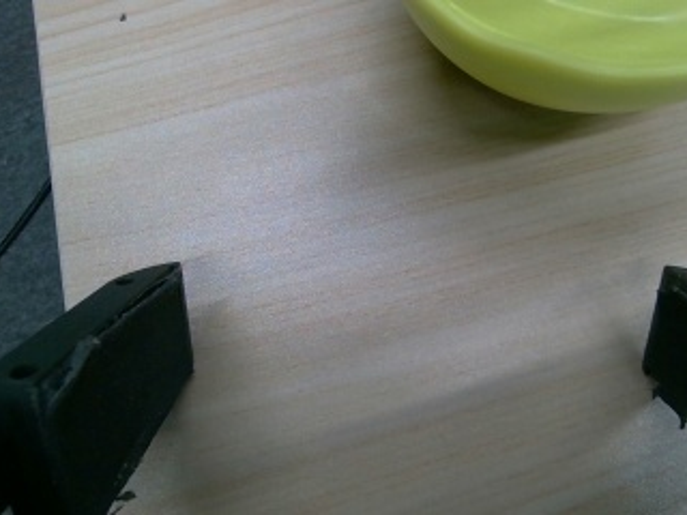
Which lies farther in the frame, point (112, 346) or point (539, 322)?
point (539, 322)

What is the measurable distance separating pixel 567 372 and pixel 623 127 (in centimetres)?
6.1

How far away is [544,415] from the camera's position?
0.304 ft

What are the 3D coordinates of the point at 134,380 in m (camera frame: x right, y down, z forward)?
(-0.032, 0.019, 0.074)

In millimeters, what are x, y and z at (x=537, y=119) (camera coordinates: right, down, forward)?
(47, -34, 110)

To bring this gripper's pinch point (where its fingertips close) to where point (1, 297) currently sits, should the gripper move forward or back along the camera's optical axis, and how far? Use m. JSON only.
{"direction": "forward", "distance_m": 0.673}

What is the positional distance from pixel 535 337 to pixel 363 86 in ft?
0.23

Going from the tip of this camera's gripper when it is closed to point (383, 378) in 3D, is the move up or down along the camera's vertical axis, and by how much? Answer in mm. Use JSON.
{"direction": "down", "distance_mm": 18}

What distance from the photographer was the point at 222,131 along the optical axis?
114 millimetres

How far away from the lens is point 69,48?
12.4 centimetres

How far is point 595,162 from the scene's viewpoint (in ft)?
0.35

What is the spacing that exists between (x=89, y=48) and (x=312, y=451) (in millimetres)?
113

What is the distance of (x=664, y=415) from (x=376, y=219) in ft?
0.24

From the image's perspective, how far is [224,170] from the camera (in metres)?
0.11

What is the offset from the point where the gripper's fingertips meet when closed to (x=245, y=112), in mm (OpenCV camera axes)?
(-41, -43, 3)

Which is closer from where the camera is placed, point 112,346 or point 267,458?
point 112,346

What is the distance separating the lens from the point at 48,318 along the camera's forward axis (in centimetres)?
77.2

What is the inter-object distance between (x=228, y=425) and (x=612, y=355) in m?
0.08

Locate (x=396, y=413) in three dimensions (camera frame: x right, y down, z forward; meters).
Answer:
(0.011, 0.032, 0.095)

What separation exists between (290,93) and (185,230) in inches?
1.65

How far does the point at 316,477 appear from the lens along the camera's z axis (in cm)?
9.3

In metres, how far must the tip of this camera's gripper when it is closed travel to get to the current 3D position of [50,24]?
0.12

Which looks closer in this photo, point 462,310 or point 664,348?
point 664,348

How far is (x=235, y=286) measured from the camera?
0.343 ft

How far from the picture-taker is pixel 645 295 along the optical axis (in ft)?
0.32
